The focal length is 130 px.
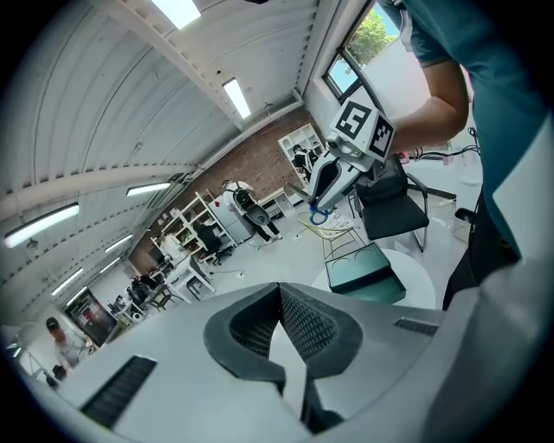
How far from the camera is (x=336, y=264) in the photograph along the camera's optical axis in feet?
2.63

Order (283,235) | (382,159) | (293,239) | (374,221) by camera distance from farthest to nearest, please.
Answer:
(283,235), (293,239), (374,221), (382,159)

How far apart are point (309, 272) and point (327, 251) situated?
618 mm

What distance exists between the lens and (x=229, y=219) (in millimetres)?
5372

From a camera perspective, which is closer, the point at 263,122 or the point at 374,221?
the point at 374,221

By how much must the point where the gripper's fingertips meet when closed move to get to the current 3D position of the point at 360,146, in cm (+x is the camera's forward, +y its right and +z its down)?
(9.5, 14.7, -19.0)

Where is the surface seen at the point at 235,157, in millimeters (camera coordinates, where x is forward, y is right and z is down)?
(5405, -1900, -2726)

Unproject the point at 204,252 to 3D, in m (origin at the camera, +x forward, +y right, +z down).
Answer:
(5.887, -3.645, 1.665)

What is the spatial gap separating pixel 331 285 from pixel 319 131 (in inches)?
253.95

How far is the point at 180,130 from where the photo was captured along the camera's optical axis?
2791mm

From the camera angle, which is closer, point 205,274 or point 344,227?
point 344,227

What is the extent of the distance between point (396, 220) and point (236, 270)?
405.8cm

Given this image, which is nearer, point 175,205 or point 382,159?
point 382,159

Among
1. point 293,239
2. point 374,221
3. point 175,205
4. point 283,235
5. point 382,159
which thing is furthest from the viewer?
point 175,205

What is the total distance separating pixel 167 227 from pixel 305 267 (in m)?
6.93

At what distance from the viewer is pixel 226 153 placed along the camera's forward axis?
526.9cm

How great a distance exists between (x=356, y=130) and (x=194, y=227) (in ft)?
23.74

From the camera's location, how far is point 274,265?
3121 millimetres

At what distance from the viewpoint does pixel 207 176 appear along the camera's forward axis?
18.328ft

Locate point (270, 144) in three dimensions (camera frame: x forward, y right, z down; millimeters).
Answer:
(5300, -346, -3289)

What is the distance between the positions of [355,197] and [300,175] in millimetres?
4389

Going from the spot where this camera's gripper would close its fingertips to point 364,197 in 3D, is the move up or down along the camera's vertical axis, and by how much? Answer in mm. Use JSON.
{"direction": "up", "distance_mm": 379}

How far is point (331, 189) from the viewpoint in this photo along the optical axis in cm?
29.1

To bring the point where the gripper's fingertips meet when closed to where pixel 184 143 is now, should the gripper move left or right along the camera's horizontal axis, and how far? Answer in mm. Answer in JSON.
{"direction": "left", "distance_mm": 3116}

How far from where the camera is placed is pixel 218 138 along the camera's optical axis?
457.6 centimetres

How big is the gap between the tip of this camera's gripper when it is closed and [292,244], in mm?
3500

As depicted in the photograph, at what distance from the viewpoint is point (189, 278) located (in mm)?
3037
